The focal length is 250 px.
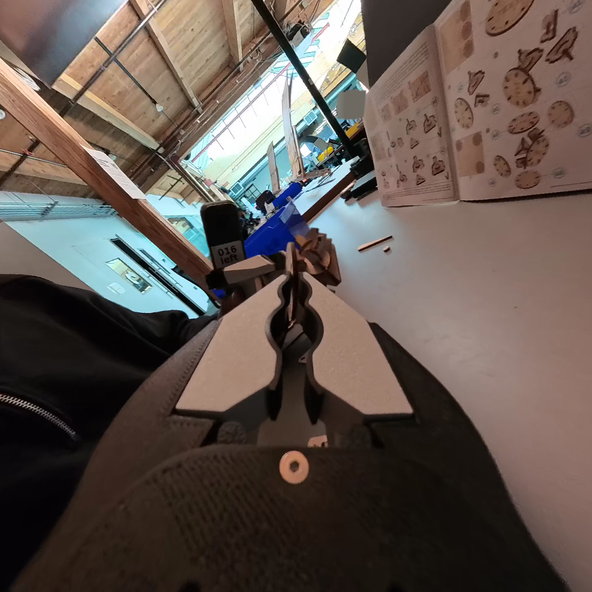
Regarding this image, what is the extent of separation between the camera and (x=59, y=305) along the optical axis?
0.309m

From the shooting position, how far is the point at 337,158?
4.278m

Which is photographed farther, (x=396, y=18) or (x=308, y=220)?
(x=308, y=220)

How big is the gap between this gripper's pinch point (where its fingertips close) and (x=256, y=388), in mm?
93

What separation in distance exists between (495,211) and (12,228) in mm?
4915

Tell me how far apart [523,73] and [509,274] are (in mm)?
152

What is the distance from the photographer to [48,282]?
1.015 feet

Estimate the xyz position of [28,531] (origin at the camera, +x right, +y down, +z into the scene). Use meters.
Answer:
(-0.191, 0.168, 0.177)

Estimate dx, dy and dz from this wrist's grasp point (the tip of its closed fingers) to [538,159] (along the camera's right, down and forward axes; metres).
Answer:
(0.193, -0.094, 0.045)

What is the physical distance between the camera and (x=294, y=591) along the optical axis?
0.037 m

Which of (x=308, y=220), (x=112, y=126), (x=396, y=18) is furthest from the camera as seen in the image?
(x=112, y=126)

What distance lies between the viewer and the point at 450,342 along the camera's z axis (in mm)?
168

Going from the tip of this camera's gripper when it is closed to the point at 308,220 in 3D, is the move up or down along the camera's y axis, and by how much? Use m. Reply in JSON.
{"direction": "up", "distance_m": 0.260}

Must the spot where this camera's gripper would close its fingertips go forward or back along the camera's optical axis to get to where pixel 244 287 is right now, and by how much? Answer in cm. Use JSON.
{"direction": "forward", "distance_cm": 8.1}

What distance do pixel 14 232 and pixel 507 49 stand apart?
4819 millimetres

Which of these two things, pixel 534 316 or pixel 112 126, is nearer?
pixel 534 316

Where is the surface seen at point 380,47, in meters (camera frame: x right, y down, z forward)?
(0.121, -0.354, 0.353)

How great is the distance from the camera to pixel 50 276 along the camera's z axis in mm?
3221

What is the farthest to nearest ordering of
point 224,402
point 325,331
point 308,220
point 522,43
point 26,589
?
point 308,220 > point 522,43 > point 325,331 > point 224,402 > point 26,589

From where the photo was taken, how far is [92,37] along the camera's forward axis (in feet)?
6.239

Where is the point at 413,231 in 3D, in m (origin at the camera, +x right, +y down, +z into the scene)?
(0.149, -0.082, 0.315)

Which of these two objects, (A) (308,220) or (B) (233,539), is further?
(A) (308,220)

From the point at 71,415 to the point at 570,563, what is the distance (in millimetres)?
347

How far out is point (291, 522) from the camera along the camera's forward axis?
43 millimetres

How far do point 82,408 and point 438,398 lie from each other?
1.068 feet

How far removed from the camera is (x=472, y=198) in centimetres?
26.9

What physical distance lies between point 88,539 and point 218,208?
301 millimetres
